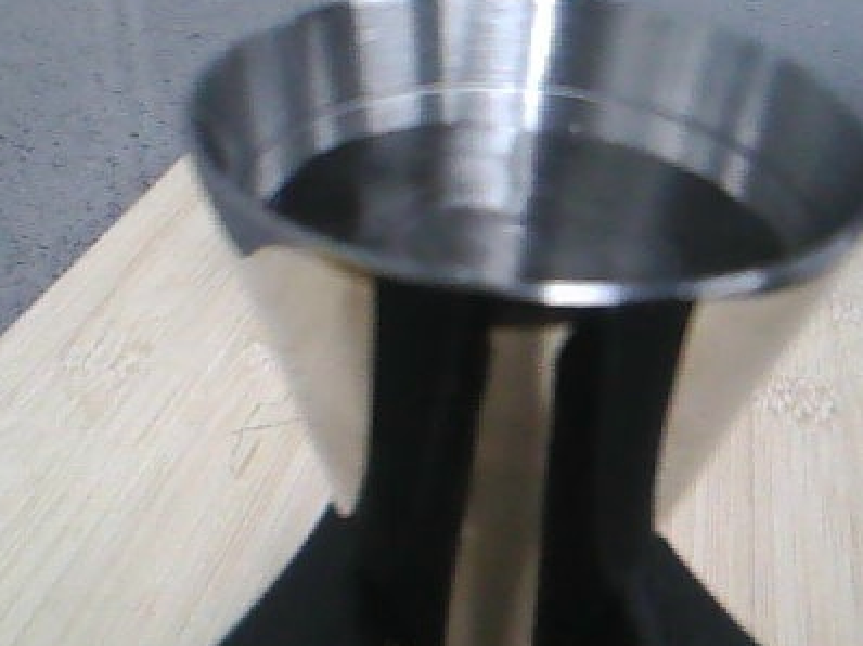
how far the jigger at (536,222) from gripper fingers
The jigger at (536,222) is 4.1cm away.
